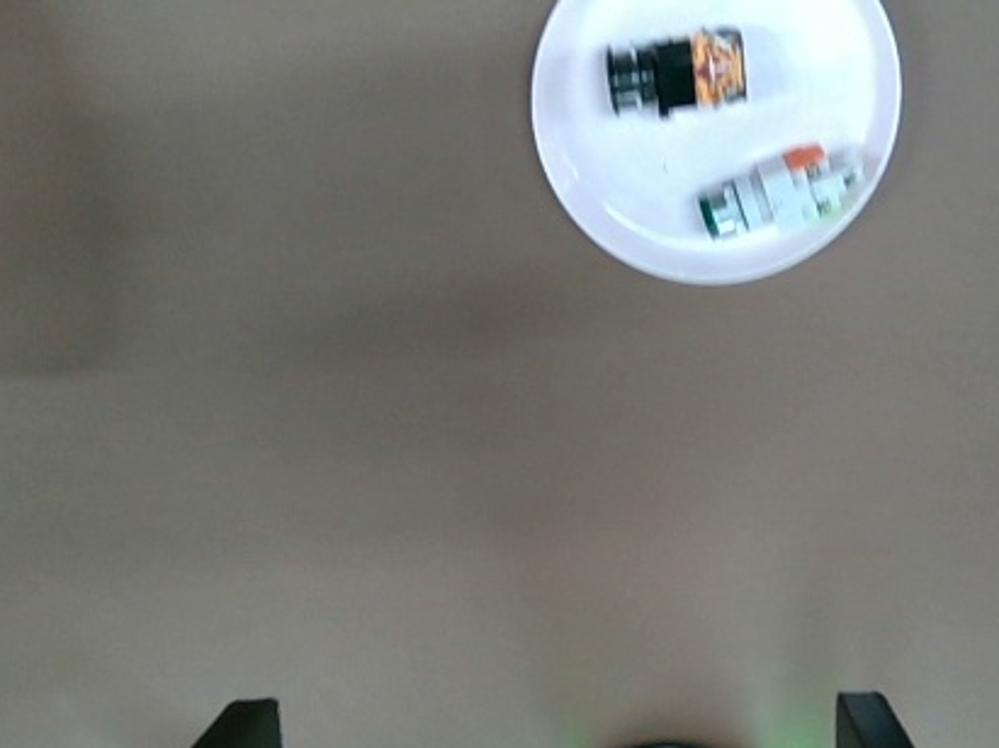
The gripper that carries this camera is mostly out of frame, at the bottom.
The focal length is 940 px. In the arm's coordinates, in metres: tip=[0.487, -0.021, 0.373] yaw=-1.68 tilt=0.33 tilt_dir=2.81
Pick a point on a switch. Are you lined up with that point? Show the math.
Switch: pixel (679, 71)
Spot straight below the gripper: (644, 184)
Gap right in the image ≈ 0.017 m
Gap up in the image ≈ 0.061 m
Image right, in the arm's axes = (cos(yaw), sin(yaw)) = (cos(-1.68), sin(-1.68)) = (-0.109, -0.994)
Image up, in the arm's axes = (-sin(yaw), cos(yaw)) = (0.994, -0.109)
Move = gap right × image right + gap up × image up = 0.017 × (-0.109, -0.994) + 0.061 × (0.994, -0.109) = (0.059, -0.024) m
Goal = tip + move = (0.487, -0.021) + (0.059, -0.024) = (0.546, -0.045) m
Length of the move = √(0.059² + (-0.024)²) = 0.064 m
Lined up (within 0.02 m)? 0.064 ≥ 0.02, so no
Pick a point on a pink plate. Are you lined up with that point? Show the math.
Pink plate: pixel (591, 185)
Spot straight below the gripper: (644, 184)
Gap right in the image ≈ -0.028 m
Gap up in the image ≈ -0.001 m
Image right, in the arm's axes = (cos(yaw), sin(yaw)) = (cos(-1.68), sin(-1.68)) = (-0.109, -0.994)
Image up, in the arm's axes = (-sin(yaw), cos(yaw)) = (0.994, -0.109)
Move = gap right × image right + gap up × image up = -0.028 × (-0.109, -0.994) + (-0.001) × (0.994, -0.109) = (0.002, 0.028) m
Goal = tip + move = (0.487, -0.021) + (0.002, 0.028) = (0.489, 0.007) m
Length of the move = √(0.002² + 0.028²) = 0.028 m
Lined up (within 0.02 m)? 0.028 ≥ 0.02, so no
